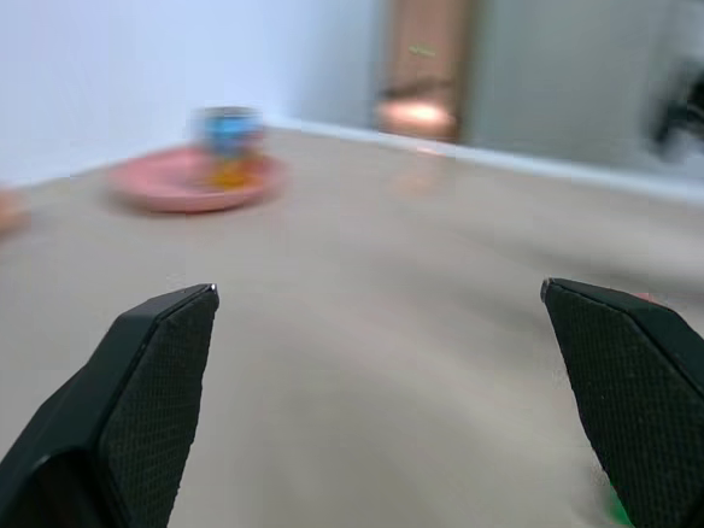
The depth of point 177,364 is 0.08 metres.
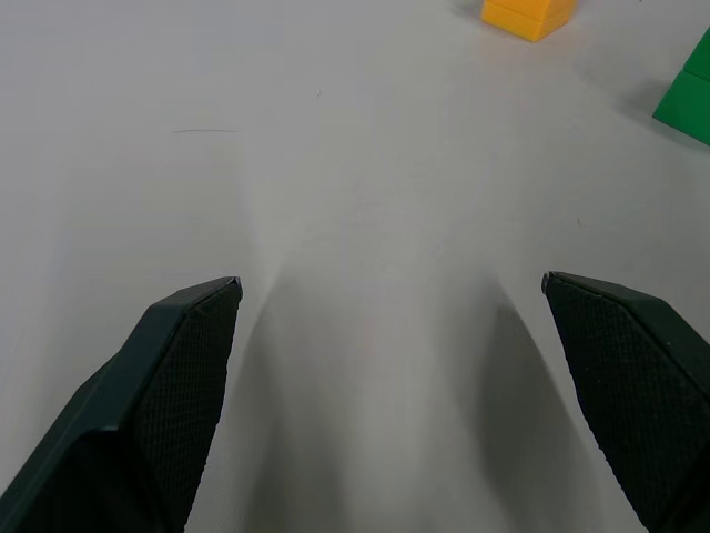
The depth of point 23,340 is 0.11 metres.
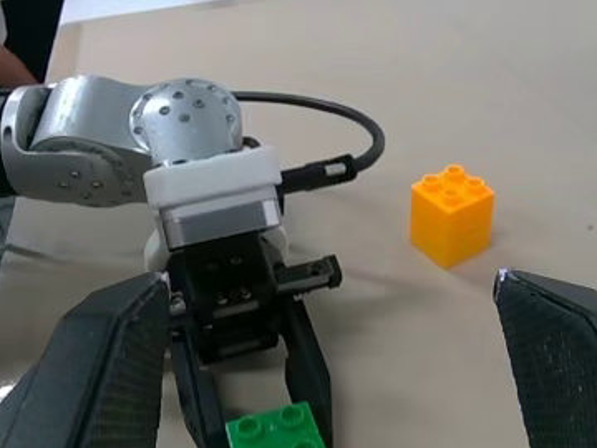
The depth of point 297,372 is 0.27 metres.
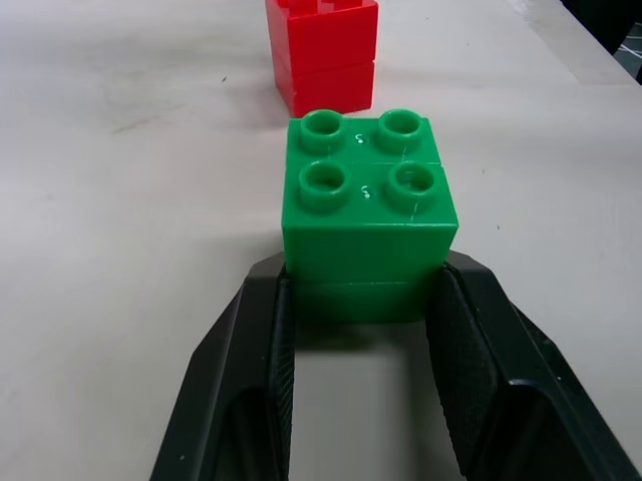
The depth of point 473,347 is 0.07 metres.
